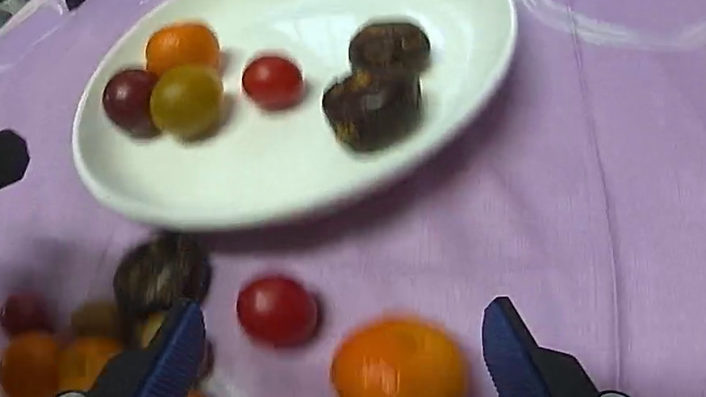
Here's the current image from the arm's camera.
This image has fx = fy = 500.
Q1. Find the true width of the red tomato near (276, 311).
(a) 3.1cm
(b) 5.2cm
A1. a

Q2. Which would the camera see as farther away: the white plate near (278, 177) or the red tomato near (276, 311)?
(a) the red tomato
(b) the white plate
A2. b

